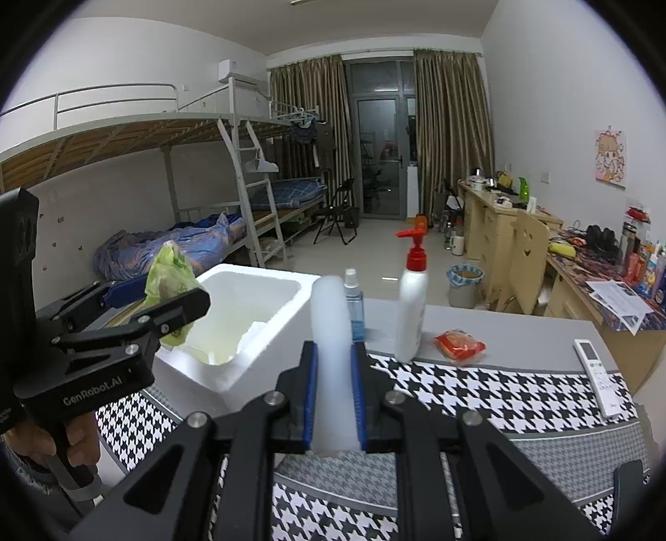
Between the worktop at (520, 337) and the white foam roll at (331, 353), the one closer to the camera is the white foam roll.
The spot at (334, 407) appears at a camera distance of 0.1 meters.
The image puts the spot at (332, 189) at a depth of 3.7 meters.
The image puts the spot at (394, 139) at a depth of 3.3 meters.
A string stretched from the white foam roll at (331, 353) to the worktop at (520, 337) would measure 0.4 meters.
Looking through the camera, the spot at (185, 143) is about 2.1 meters away.
